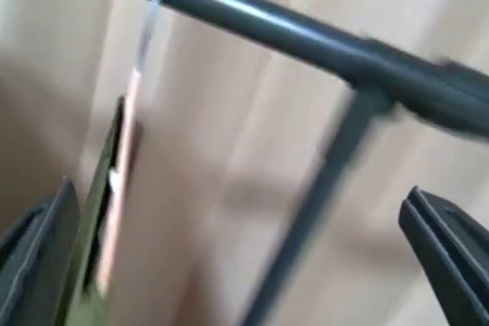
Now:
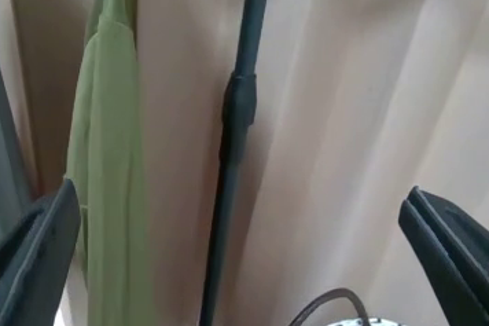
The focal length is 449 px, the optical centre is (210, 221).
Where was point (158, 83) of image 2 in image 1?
[134, 269]
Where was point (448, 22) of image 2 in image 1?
[438, 300]
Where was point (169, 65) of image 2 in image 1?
[149, 257]
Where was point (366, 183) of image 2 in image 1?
out of view
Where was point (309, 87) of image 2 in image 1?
[289, 318]
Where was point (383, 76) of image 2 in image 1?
out of view
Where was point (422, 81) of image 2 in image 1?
out of view
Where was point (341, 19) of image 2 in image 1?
[333, 271]
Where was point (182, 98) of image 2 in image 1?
[155, 289]
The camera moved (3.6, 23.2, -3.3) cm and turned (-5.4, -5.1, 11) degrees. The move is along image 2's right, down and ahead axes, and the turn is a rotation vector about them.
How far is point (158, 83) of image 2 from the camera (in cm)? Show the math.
Match in image 1: (134, 269)
Lens distortion: small
With the camera's turn undone = (134, 269) rotated by (5.4, 5.1, -11) degrees = (181, 236)
Shift in y = 236 − 83 = 153 px
Pixels from centre = 236 − 221 = 15 px
Depth = (focal length × move down − pixels from centre × move ahead) ÷ shift = (449 × 23.2 − 15 × (-3.3)) ÷ 153 = (10416.8 − (-49.5)) ÷ 153 = 10466.3 ÷ 153 = 68.4 cm
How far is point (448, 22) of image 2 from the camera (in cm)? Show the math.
Match in image 1: (438, 300)
Lens distortion: small
With the camera's turn undone = (438, 300) rotated by (5.4, 5.1, -11) degrees = (496, 210)
Shift in y = 210 − 22 = 188 px
Pixels from centre = 210 − 221 = -11 px
Depth = (focal length × move down − pixels from centre × move ahead) ÷ shift = (449 × 23.2 − (-11) × (-3.3)) ÷ 188 = (10416.8 − 36.3) ÷ 188 = 10380.5 ÷ 188 = 55.2 cm
